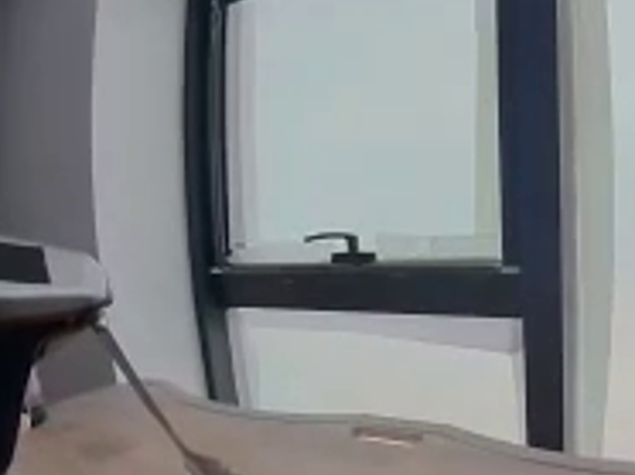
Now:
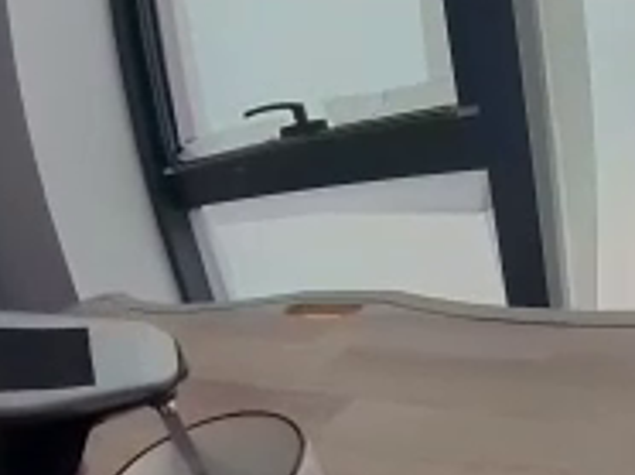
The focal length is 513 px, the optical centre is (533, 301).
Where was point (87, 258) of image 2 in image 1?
[133, 344]
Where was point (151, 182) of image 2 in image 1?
[197, 279]
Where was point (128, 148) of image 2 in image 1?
[180, 242]
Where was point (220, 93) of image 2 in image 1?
[276, 210]
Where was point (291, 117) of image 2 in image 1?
[344, 246]
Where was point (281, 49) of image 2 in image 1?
[341, 185]
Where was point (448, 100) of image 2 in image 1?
[493, 255]
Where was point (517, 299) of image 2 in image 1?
[535, 440]
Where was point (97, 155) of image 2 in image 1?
[152, 245]
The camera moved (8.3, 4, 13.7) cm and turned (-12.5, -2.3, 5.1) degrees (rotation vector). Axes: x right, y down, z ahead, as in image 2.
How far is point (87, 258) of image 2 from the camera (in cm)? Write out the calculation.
In image 1: (133, 344)
Lens distortion: too large to triangulate
Depth ≈ 92.8 cm
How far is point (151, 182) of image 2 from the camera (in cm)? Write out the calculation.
In image 1: (197, 279)
Lens distortion: too large to triangulate
Depth ≈ 106.1 cm
